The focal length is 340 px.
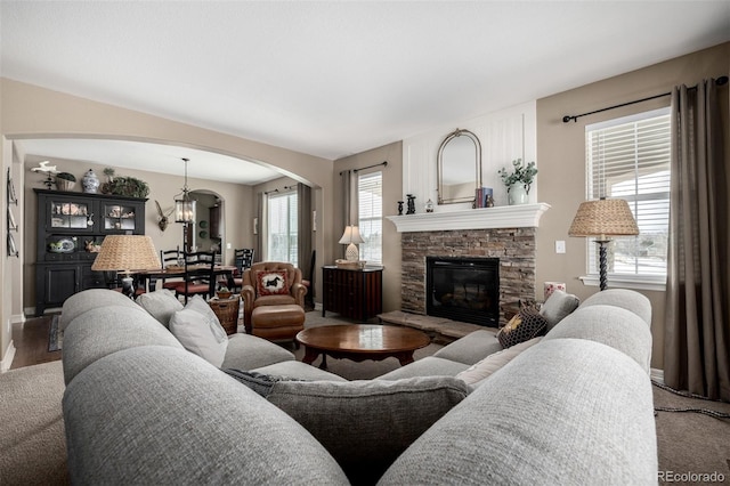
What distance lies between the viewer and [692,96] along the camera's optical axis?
2.75 meters

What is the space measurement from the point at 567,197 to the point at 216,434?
3797 millimetres

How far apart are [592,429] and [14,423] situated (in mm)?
3260

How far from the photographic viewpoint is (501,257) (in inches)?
153

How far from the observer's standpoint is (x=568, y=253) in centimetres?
343

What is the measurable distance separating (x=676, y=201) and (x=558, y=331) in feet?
7.75

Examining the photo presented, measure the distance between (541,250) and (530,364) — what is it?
10.8ft

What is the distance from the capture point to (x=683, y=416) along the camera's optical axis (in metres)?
2.33

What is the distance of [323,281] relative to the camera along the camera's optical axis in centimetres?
546

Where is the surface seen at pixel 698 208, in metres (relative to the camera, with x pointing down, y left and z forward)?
(-0.27, -2.59, 2.65)

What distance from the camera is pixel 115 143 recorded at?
5.07 meters

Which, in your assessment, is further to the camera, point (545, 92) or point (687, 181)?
point (545, 92)

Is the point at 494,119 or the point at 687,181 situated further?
the point at 494,119

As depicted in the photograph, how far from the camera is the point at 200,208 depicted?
32.0 ft

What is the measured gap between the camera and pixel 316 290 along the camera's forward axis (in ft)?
20.0

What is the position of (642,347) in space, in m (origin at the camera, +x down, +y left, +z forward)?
(0.35, -0.92, 1.14)

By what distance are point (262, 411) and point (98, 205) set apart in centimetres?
711

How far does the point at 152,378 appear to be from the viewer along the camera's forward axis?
647 mm

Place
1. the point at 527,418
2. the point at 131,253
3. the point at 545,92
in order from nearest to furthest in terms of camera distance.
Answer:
the point at 527,418
the point at 131,253
the point at 545,92

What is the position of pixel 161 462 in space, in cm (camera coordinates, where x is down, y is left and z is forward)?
(28, 26, 43)

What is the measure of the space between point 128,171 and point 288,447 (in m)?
7.86

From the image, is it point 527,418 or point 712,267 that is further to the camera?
point 712,267

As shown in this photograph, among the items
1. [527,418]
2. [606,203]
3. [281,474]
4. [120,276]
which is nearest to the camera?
[281,474]
